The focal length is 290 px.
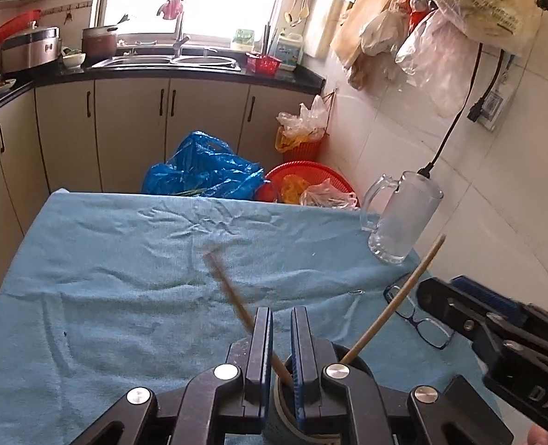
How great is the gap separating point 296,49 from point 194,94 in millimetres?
717

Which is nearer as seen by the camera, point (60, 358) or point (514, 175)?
point (60, 358)

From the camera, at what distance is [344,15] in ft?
2.98

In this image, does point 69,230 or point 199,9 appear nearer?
point 69,230

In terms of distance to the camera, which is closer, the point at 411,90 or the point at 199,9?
the point at 411,90

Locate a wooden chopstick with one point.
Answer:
(229, 285)

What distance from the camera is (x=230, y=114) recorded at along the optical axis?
49.84 inches

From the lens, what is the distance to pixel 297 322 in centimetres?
10.5

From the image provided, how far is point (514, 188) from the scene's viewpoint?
40.4cm

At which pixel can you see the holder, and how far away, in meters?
(285, 424), 0.171 meters

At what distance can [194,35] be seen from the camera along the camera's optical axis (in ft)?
4.76

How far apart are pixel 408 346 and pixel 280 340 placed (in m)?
0.19

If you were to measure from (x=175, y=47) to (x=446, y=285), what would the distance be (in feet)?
5.51

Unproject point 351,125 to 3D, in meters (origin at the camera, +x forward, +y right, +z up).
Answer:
(1.014, 0.289, 0.371)

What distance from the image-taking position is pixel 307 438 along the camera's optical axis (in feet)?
0.54

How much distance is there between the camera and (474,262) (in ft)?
1.62

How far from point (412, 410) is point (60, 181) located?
5.647 feet

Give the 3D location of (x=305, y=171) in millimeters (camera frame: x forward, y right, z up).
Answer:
(923, 102, 167)

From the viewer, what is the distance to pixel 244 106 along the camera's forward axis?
125.4 centimetres
